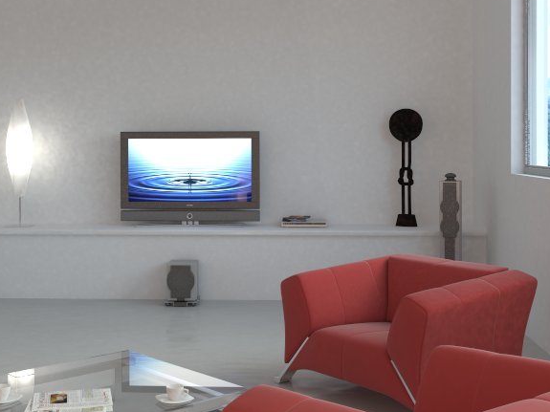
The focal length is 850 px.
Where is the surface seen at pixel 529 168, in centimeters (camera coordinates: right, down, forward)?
(199, -30, 670)

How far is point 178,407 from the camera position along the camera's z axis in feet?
12.3

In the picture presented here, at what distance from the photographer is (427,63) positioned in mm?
8307

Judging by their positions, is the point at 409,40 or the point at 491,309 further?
the point at 409,40

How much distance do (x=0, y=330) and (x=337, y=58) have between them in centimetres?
405

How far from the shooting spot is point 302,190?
8.43 meters

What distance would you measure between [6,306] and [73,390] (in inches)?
156

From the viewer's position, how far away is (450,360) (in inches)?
125

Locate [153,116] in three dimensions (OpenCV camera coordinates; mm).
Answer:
(-1215, -899, 8412)

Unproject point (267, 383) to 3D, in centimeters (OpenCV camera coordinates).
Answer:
(-5, 107, 519)

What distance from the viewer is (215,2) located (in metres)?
8.31

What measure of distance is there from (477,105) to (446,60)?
575mm

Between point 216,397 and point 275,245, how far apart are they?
13.1 feet

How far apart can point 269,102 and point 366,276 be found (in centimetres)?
348

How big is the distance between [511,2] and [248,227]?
3100 mm

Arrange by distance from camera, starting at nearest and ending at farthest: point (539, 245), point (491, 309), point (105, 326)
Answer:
point (491, 309)
point (539, 245)
point (105, 326)

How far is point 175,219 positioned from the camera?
824cm

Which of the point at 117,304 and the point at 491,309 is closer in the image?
the point at 491,309

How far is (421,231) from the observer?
306 inches

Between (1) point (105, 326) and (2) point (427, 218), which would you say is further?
(2) point (427, 218)

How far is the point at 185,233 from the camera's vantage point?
7.83 metres

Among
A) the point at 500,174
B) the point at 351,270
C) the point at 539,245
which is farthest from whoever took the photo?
the point at 500,174

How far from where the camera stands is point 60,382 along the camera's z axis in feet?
13.6
